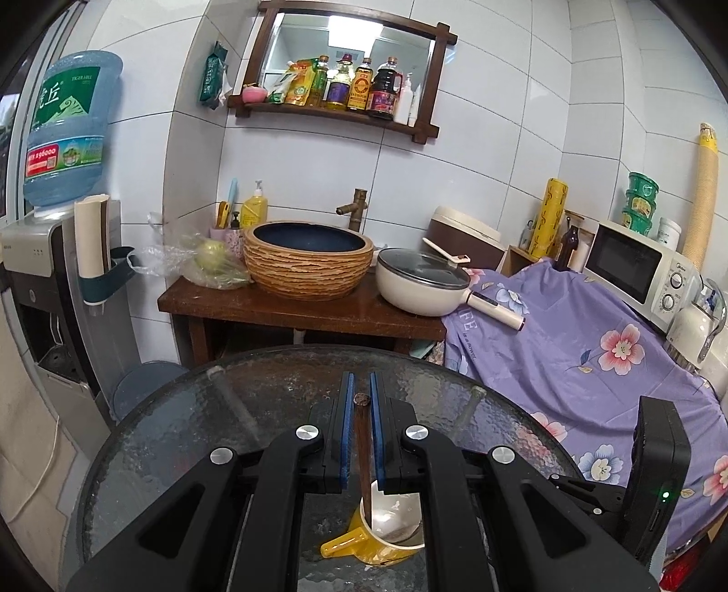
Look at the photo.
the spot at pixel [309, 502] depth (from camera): 27.6 cm.
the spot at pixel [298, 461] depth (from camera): 6.7 cm.
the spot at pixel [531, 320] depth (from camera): 72.3 cm.
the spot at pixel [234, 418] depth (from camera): 36.5 cm.
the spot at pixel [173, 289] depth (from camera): 64.8 cm.
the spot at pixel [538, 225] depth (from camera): 99.1 cm.
